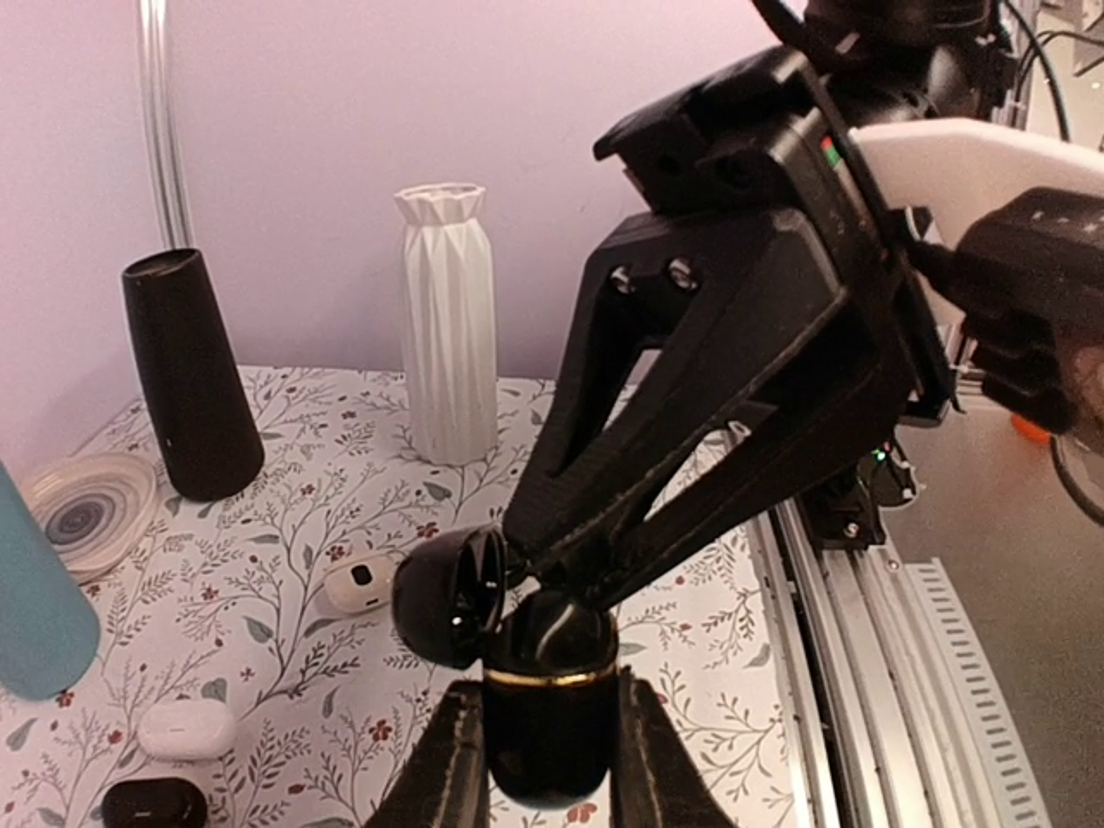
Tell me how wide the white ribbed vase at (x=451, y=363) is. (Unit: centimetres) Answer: 7.7 cm
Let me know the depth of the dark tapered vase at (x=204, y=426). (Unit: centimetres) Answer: 44.0 cm
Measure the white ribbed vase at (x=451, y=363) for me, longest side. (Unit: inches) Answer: 9.6 in
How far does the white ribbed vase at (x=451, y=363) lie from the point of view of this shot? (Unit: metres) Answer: 0.478 m
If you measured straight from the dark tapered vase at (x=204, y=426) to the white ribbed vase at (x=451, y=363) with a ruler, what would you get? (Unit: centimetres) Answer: 22.0 cm
